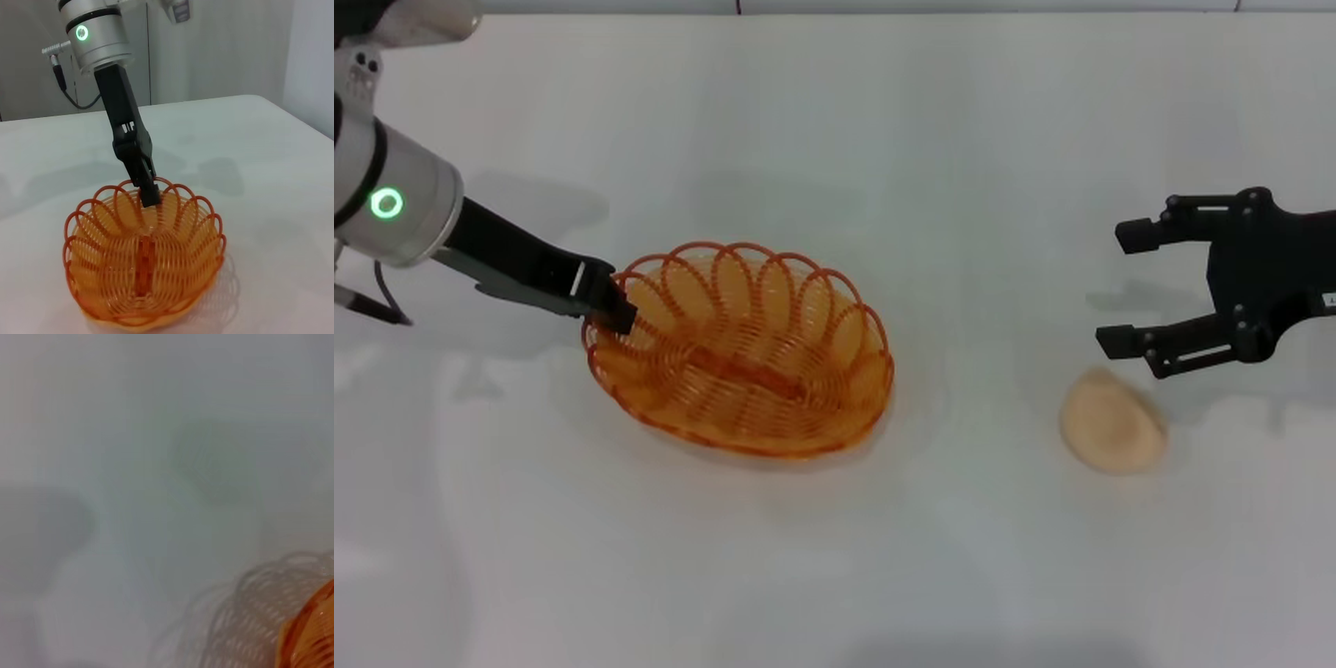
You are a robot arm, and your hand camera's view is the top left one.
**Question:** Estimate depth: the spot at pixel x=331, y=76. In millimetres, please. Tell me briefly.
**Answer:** Along the camera's viewing axis, the spot at pixel x=331, y=76 is 698 mm out.

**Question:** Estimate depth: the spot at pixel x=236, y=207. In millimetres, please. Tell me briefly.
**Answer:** Along the camera's viewing axis, the spot at pixel x=236, y=207 is 519 mm out.

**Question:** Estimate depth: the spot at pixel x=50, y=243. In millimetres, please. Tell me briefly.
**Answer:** Along the camera's viewing axis, the spot at pixel x=50, y=243 is 453 mm out.

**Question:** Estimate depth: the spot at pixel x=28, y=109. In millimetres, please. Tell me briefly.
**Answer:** Along the camera's viewing axis, the spot at pixel x=28, y=109 is 1935 mm out.

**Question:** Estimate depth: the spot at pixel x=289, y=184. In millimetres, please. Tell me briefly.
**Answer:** Along the camera's viewing axis, the spot at pixel x=289, y=184 is 570 mm out.

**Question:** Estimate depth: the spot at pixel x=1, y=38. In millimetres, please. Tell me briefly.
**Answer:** Along the camera's viewing axis, the spot at pixel x=1, y=38 is 1788 mm out.

